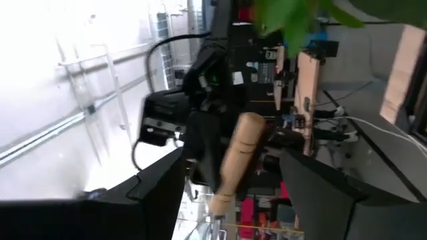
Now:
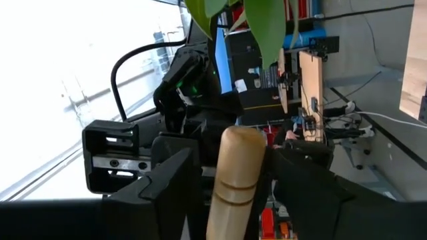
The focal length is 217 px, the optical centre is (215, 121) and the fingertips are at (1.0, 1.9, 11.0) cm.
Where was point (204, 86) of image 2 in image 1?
[222, 77]
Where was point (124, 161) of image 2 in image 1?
[166, 124]
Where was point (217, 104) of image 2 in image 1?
[229, 93]
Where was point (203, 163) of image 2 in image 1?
[221, 132]
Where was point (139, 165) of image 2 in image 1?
[176, 127]
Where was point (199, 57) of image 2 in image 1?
[221, 51]
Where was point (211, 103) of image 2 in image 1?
[225, 91]
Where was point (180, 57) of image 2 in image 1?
[206, 49]
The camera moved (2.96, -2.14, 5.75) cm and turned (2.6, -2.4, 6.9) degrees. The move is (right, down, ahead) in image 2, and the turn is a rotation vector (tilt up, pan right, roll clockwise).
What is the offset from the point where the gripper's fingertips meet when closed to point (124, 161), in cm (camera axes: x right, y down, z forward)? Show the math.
In image 1: (166, 124)
Lens distortion: small
Without the rotation = (166, 124) rotated by (-2.6, 2.4, -6.9) degrees = (177, 139)
Parallax in x = 177 - 124 = 53 px
Pixels from centre = 177 - 215 = -38 px
Depth = (focal length * move right - pixels from centre * move ahead) / parallax = (217 * 2.96 - (-38) * 5.75) / 53 = (642.32 - (-218.5)) / 53 = 860.82 / 53 = 16.2 cm
Right of the camera = (x - centre x) * depth / focal length = (124 - 215) * 16.2 / 217 = -6.8 cm
Down from the camera = (y - centre y) * depth / focal length = (161 - 121) * 16.2 / 217 = 3.0 cm
From the fingertips = (right, down, depth) - fingertips = (-6.8, 3.0, 16.2) - (1.0, 1.9, 11.0) = (-7.8, 1.1, 5.2) cm
Is that point where the fingertips would close? no
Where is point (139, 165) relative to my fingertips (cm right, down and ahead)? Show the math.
In image 1: (176, 127)
Lens distortion: small
Without the rotation = (176, 127) rotated by (-2.6, 2.4, -6.9) degrees = (187, 141)
Parallax in x = 187 - 139 = 48 px
Pixels from centre = 187 - 215 = -28 px
Depth = (focal length * move right - pixels from centre * move ahead) / parallax = (217 * 2.96 - (-28) * 5.75) / 48 = (642.32 - (-161)) / 48 = 803.32 / 48 = 16.7 cm
Right of the camera = (x - centre x) * depth / focal length = (139 - 215) * 16.7 / 217 = -5.8 cm
Down from the camera = (y - centre y) * depth / focal length = (165 - 121) * 16.7 / 217 = 3.4 cm
From the fingertips = (right, down, depth) - fingertips = (-5.8, 3.4, 16.7) - (1.0, 1.9, 11.0) = (-6.8, 1.5, 5.7) cm
Is that point where the fingertips would close? no
